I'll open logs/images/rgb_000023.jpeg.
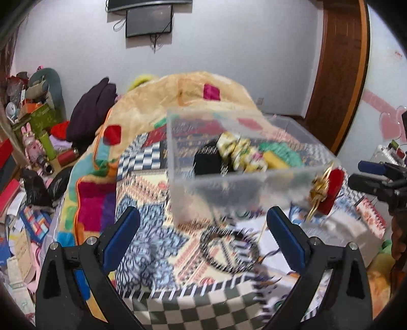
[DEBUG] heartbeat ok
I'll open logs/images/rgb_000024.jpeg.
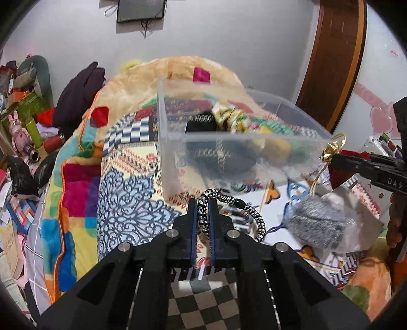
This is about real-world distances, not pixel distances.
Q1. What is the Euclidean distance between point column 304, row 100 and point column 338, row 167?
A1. Approx. 226.2cm

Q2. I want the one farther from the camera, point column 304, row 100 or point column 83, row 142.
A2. Point column 304, row 100

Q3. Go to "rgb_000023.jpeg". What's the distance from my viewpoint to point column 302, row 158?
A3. Approx. 27.1cm

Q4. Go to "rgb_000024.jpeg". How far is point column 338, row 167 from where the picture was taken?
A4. Approx. 14.3cm

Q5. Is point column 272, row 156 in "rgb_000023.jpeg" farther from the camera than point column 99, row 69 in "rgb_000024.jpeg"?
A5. No

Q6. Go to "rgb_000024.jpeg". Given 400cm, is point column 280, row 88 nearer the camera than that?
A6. Yes

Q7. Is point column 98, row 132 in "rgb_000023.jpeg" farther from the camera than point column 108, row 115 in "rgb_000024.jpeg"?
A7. Yes

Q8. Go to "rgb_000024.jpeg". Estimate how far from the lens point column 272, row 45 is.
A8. Approx. 129.5cm

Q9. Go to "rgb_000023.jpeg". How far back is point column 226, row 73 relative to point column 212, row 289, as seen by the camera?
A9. Approx. 128.4cm

